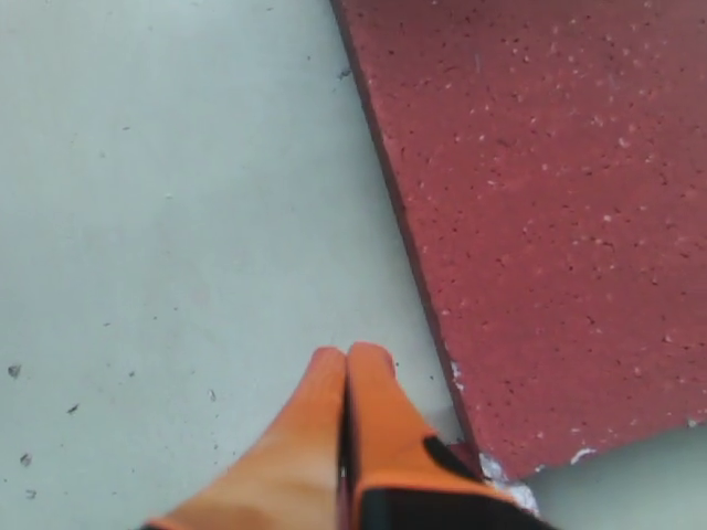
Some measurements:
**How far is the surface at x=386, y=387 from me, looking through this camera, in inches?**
3.8 inches

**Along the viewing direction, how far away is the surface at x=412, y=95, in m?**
0.178 metres

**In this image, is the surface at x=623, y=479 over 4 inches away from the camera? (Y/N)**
Y

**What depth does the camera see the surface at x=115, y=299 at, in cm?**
23.2 centimetres

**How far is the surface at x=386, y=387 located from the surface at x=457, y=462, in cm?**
2.3 centimetres

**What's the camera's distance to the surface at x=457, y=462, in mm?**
75 millimetres

